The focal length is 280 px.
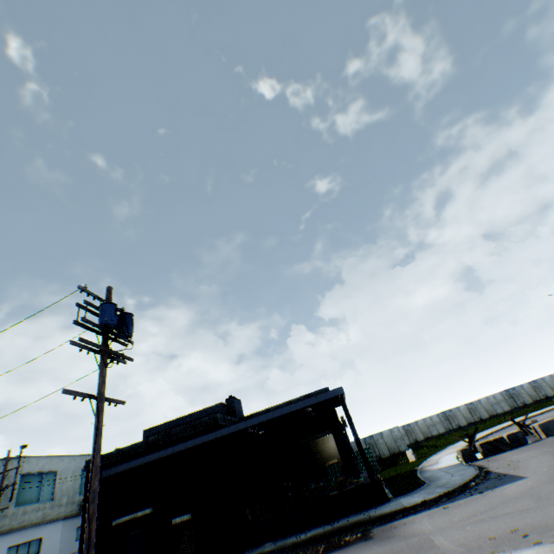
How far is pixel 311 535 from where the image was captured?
44.3ft

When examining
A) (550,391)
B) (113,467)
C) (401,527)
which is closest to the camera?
(401,527)

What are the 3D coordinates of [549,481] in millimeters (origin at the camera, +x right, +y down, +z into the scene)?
(10327, 7766, 10508)

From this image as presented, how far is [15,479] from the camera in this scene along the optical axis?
75.9ft

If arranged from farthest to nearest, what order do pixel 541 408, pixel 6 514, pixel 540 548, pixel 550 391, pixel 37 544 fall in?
1. pixel 550 391
2. pixel 541 408
3. pixel 37 544
4. pixel 6 514
5. pixel 540 548

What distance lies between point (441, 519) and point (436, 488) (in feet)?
15.2

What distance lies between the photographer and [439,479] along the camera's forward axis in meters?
15.9

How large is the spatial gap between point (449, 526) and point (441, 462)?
14859mm

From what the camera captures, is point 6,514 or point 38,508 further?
point 38,508

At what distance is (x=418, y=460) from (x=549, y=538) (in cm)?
2419

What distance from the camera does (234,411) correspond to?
2331cm

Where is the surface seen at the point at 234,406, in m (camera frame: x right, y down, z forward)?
(-3.64, 10.99, 23.52)

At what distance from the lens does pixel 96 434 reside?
746 cm

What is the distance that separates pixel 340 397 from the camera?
1791 centimetres

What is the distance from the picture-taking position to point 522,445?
18781mm

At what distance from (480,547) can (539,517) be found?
2204 millimetres

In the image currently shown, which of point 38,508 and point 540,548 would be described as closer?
point 540,548

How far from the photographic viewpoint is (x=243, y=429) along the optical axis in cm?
1859

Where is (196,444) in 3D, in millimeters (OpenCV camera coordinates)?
(-4950, 10355, 17125)

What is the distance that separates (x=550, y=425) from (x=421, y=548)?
698 inches

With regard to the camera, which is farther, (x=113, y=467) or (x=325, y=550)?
(x=113, y=467)

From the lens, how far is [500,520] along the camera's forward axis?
8641 mm

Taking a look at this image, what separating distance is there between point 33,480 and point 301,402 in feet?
86.9
